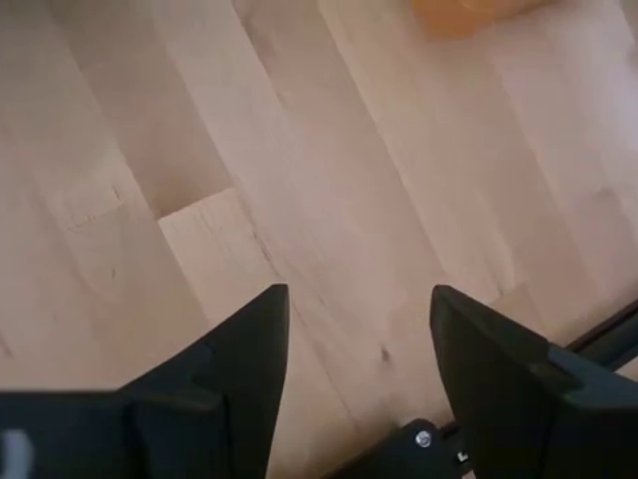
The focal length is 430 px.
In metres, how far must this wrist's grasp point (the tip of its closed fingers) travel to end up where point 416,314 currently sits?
0.169

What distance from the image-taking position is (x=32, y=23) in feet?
0.754

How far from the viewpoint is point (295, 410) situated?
0.822 ft

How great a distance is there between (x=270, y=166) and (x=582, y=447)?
0.219 meters

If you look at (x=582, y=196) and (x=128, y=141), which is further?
(x=582, y=196)

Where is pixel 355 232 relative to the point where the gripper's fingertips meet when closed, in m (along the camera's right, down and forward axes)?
(0.011, -0.023, 0.153)

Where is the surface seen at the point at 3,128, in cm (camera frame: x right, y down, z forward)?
(-16.6, -5.9, 22.6)

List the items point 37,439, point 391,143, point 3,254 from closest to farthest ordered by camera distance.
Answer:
point 37,439 → point 3,254 → point 391,143

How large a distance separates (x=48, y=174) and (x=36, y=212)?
0.068 ft

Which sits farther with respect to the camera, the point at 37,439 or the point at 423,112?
the point at 423,112

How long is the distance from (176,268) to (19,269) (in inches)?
3.11

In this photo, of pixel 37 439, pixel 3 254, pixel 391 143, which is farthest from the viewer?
pixel 391 143

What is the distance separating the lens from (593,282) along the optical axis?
0.963 ft

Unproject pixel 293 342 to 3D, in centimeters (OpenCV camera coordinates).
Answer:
(-1.5, 6.0, 25.2)

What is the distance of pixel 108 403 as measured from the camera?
0.035m

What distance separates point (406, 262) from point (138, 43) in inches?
7.90

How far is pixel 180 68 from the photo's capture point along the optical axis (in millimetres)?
244

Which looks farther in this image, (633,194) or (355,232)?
(633,194)

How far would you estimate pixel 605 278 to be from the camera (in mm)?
295

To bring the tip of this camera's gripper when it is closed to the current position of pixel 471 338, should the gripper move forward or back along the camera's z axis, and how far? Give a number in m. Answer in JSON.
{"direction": "back", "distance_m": 0.025}

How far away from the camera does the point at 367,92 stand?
0.266 metres

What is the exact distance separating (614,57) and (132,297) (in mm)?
360

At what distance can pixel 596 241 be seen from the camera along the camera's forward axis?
295 millimetres

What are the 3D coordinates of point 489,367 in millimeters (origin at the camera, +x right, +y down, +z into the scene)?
(31, 23, 77)

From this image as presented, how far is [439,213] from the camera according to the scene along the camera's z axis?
0.897ft

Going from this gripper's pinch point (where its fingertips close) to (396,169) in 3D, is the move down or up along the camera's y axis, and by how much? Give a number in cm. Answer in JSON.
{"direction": "up", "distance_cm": 6.2}

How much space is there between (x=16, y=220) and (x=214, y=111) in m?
0.120
